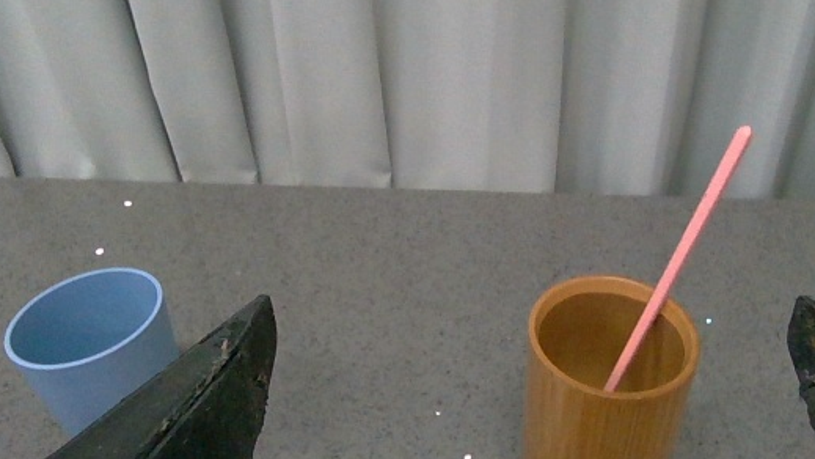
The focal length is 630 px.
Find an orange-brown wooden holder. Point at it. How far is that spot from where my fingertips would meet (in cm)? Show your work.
Where the fingertips would meet: at (517, 311), depth ≈ 10.0 cm
Orange-brown wooden holder: at (611, 426), depth ≈ 28.5 cm
Forward = object depth - fingertip depth = 28.5 - 10.0 = 18.5 cm
Right of the fingertips ≈ 5.7 cm
Down from the fingertips ≈ 9.4 cm
Straight-line distance = √(forward² + right² + down²) = √(18.5² + 5.7² + 9.4²) = 21.5 cm
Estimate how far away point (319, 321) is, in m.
0.488
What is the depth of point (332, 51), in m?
0.567
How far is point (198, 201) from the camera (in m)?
0.627
